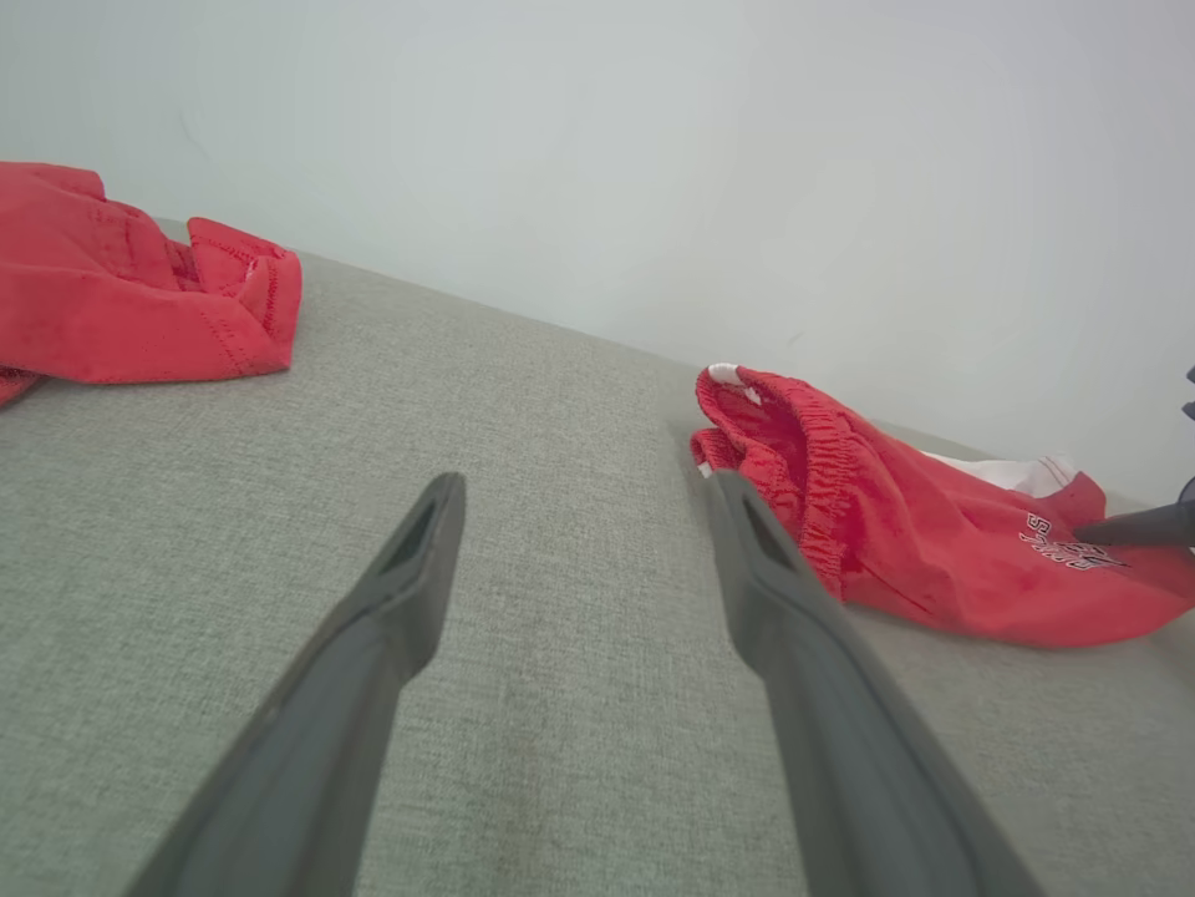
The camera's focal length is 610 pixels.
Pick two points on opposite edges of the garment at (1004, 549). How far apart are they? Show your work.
Real size ≈ 26.0 cm
Edge pixels: (691, 448), (1189, 609)
Apparent size = √((1189 − 691)² + (609 − 448)²) = 523 px
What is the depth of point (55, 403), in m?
0.226
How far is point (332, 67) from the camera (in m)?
0.490
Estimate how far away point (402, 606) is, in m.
0.078
